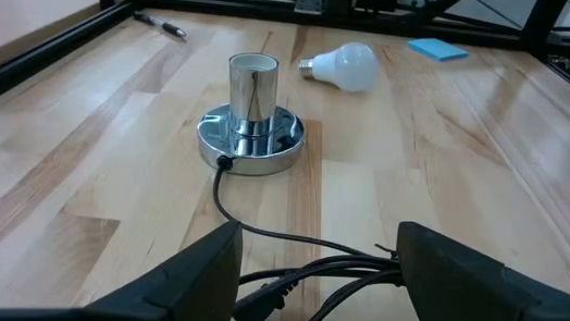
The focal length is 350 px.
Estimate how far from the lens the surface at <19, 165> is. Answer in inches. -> About 11.0 in.
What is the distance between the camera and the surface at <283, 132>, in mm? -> About 317 mm.
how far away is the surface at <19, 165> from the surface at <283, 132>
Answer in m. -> About 0.215 m.
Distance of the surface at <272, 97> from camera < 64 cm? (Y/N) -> Y.
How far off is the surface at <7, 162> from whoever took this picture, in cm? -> About 28.2 cm.
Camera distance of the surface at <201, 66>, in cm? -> About 46.4 cm.
